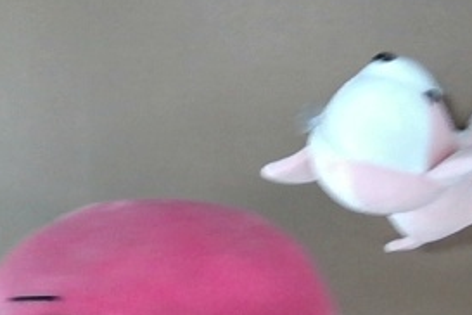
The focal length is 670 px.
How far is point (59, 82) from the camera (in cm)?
89.3
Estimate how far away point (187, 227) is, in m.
0.375
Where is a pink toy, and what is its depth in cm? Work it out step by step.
Pixel: (384, 151)
Opposite edges: (363, 212), (441, 92)
Apparent span = sqrt((441 - 363)^2 + (212 - 92)^2) = 143 px
Real span: about 10.1 cm
Distance = focal length * real span / apparent span = 670 * 10.1 / 143 = 47.3 cm
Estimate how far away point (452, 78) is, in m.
0.578
